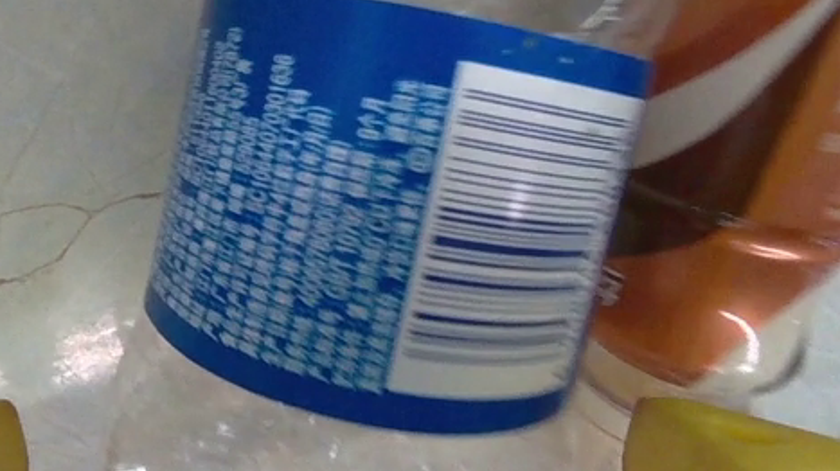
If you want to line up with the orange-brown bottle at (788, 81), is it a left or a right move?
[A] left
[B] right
[B]
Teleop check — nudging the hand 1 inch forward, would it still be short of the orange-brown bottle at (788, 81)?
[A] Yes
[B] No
[B]
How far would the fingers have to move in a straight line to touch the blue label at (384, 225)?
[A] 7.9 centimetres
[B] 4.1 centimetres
[B]
